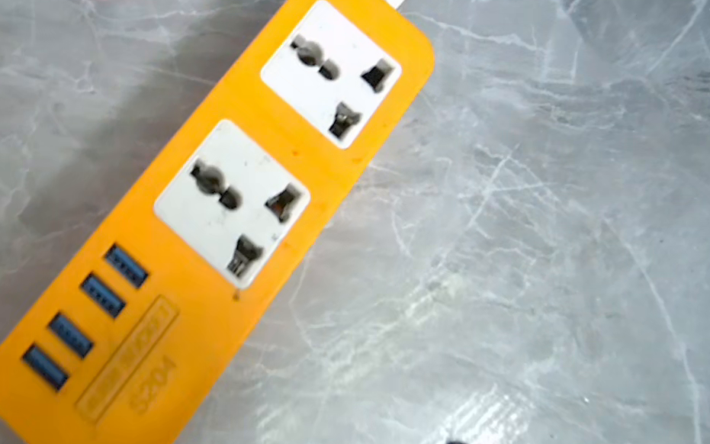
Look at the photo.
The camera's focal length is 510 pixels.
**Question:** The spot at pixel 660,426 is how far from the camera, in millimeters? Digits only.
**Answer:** 224

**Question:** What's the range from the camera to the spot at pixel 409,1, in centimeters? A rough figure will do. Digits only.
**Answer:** 21

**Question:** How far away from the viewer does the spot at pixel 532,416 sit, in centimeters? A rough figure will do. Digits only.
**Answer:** 20

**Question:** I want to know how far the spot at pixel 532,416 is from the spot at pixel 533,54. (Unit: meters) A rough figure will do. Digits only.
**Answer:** 0.13

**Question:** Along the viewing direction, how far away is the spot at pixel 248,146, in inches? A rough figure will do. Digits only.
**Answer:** 6

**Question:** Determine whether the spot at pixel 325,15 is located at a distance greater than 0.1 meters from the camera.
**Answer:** yes

